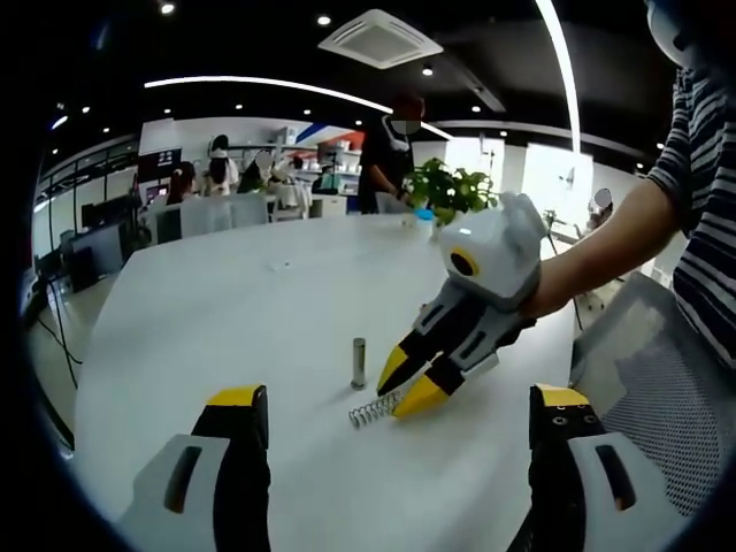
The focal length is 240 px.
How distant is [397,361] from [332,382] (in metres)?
0.08

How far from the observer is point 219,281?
42.3 centimetres

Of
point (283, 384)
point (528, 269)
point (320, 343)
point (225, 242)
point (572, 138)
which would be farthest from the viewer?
point (572, 138)

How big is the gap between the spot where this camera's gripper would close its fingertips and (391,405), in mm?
111

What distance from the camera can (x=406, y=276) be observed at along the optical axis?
53.9cm

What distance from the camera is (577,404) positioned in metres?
0.07

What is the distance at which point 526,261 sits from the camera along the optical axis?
0.16m

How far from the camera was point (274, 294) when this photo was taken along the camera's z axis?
397 millimetres

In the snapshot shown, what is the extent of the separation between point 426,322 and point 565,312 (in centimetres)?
41.6

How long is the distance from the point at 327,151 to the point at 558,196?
368.4 cm

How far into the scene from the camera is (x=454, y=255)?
0.584 feet

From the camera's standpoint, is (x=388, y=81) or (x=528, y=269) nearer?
(x=528, y=269)

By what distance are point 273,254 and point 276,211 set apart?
230.5 cm

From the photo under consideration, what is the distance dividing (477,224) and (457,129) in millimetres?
4692

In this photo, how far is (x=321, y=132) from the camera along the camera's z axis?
4.20 meters

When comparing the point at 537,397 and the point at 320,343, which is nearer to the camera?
the point at 537,397

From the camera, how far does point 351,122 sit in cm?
417.7

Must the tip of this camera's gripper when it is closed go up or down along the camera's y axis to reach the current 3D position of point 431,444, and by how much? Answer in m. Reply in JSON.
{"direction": "down", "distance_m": 0.078}

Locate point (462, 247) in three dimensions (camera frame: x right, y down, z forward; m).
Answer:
(0.054, -0.025, 0.166)

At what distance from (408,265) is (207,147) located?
182.12 inches

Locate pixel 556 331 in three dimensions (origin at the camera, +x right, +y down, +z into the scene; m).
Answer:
(0.301, 0.087, 0.353)

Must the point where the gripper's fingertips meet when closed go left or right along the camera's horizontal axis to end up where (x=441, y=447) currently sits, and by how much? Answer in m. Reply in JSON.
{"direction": "right", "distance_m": 0.042}

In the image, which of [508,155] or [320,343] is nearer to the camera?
[320,343]

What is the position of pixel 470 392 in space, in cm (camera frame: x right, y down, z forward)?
(8.9, 11.7, 23.2)

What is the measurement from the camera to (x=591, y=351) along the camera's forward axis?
10.62 inches

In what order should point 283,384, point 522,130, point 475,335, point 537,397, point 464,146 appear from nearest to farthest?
point 537,397, point 475,335, point 283,384, point 522,130, point 464,146

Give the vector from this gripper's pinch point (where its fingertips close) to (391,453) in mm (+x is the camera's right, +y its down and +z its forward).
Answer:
(0, 79, 46)
